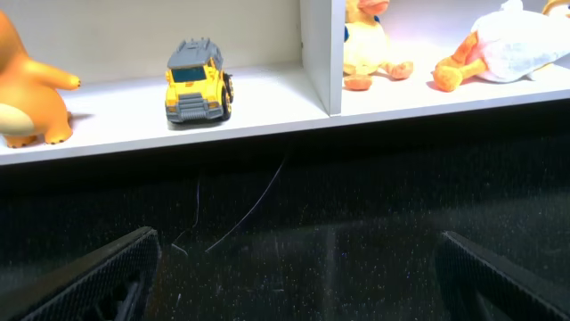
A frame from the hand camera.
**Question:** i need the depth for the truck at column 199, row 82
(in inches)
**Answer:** 11.1 inches.

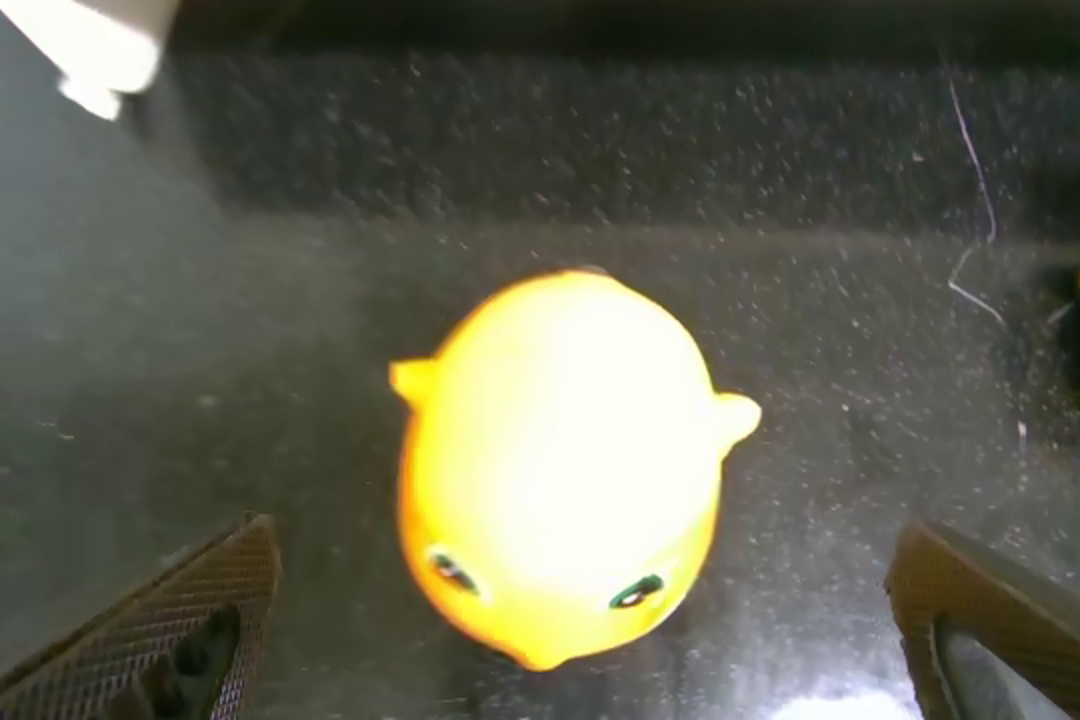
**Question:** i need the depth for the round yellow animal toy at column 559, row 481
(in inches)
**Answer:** 3.8 inches.

